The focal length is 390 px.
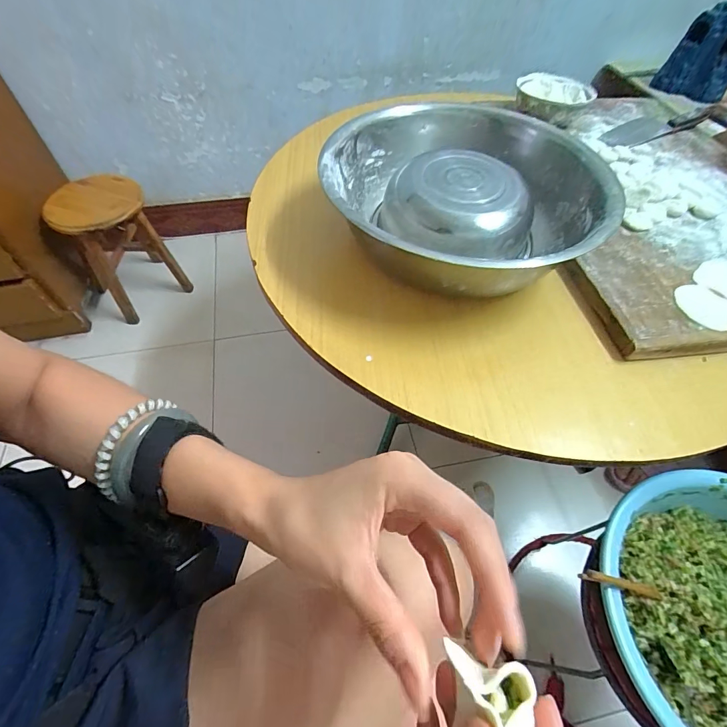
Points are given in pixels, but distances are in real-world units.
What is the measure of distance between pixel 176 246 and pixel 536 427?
1.315m

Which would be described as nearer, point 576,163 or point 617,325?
point 617,325

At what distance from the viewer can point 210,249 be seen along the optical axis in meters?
1.326

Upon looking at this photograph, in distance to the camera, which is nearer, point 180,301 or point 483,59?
point 483,59

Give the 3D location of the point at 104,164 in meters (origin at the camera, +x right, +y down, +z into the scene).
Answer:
(-0.810, -0.622, 1.208)

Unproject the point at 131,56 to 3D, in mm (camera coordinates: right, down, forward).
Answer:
(-592, -786, 988)

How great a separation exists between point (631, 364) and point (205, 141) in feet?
4.141

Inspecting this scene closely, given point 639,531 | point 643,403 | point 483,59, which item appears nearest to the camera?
point 643,403

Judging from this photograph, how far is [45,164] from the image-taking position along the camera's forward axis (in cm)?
110.6

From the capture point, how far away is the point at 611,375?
0.454 m

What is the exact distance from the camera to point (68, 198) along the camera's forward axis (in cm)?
96.6

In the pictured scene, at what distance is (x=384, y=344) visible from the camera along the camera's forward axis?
1.540 ft

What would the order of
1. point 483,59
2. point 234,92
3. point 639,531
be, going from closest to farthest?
point 639,531 → point 483,59 → point 234,92

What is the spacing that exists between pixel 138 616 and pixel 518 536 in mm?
772

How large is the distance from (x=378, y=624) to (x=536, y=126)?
632mm

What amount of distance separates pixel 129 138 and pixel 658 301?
4.483 ft

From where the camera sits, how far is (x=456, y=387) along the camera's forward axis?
0.434 meters

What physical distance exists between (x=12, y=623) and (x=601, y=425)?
1.704 feet

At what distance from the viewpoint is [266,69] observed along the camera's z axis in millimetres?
1012

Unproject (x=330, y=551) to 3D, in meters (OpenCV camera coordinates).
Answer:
(-0.016, 0.091, 0.186)

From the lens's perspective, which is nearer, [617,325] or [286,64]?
[617,325]

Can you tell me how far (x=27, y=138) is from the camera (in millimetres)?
1058

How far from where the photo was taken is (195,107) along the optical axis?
42.70 inches
